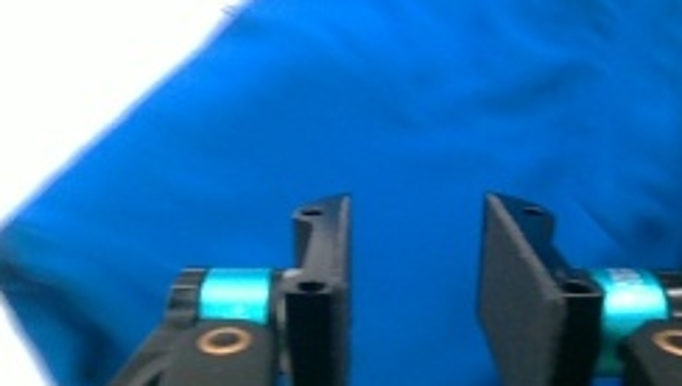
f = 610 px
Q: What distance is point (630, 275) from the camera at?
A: 3.3 in
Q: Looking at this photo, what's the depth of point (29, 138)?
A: 8.2 in
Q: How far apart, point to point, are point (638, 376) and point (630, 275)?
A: 0.8 in
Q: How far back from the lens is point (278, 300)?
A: 3.2 in
